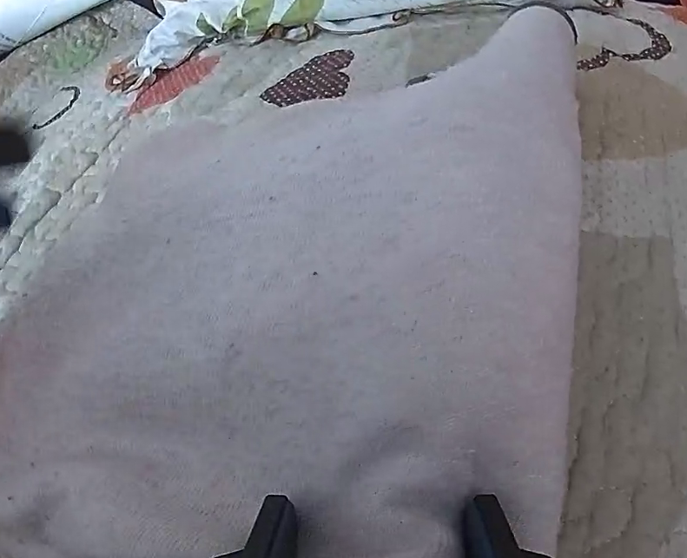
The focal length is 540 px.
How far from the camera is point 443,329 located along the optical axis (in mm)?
119

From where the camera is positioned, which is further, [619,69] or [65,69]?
[65,69]

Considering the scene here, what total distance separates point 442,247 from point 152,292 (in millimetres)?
95

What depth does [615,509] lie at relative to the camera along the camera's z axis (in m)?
0.12

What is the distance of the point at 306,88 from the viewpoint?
0.36m

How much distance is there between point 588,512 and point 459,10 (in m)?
0.37

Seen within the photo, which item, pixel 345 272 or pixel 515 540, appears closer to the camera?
pixel 515 540

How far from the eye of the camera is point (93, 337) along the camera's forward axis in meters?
0.17

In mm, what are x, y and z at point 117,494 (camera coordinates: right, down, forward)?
(-63, 56, 128)

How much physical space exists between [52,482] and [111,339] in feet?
0.16

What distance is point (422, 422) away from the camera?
0.11 m

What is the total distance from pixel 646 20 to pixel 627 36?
0.04m

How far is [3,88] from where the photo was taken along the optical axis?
1.926ft

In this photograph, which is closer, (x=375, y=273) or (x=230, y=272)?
(x=375, y=273)

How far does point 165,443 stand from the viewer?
0.13 meters

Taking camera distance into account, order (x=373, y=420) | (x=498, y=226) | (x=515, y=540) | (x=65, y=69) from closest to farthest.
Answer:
1. (x=515, y=540)
2. (x=373, y=420)
3. (x=498, y=226)
4. (x=65, y=69)

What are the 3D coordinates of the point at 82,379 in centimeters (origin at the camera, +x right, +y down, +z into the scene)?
(-8.5, 2.9, 15.6)

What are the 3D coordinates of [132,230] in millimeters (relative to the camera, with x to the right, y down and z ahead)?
(-82, -21, 198)

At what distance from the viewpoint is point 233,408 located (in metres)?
0.13

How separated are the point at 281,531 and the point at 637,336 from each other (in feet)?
0.42

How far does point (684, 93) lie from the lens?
24.0 centimetres

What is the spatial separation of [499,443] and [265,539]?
51 millimetres

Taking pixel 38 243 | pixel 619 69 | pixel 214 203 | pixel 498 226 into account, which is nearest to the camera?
pixel 498 226
